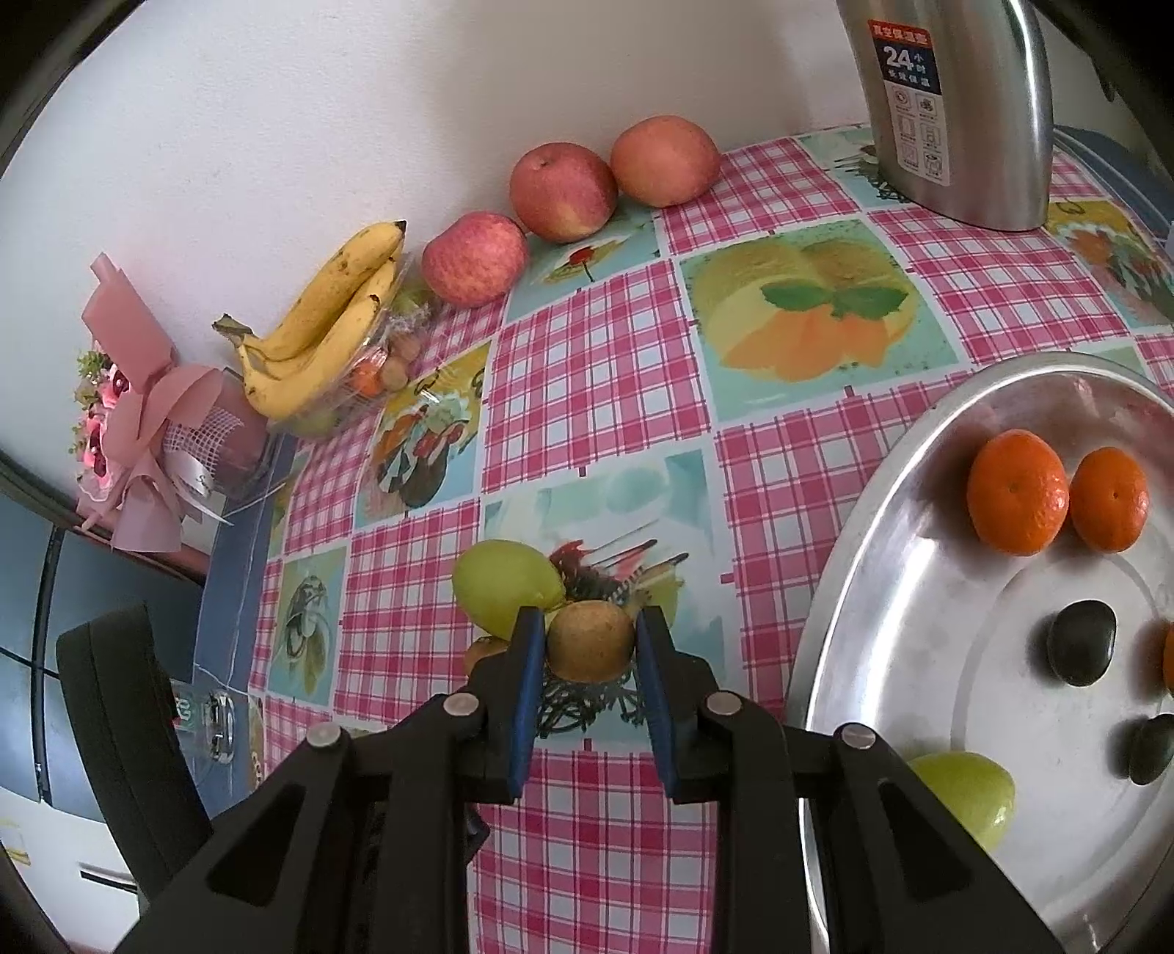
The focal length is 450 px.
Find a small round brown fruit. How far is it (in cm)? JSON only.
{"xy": [593, 637], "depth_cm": 11.8}
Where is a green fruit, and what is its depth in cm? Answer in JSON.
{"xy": [499, 577], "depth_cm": 16.6}
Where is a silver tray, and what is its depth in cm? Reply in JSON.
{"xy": [923, 634], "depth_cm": 11.3}
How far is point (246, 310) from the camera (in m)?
0.36
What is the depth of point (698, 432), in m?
0.18
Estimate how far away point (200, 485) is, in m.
0.34
